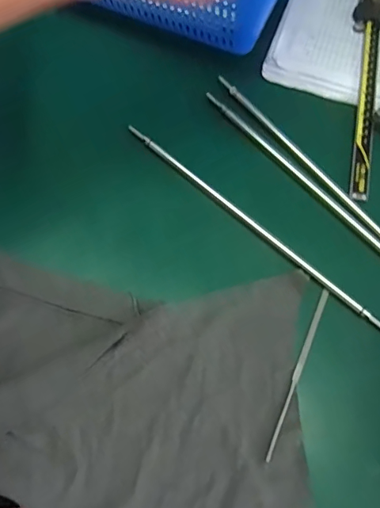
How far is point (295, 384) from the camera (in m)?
0.340
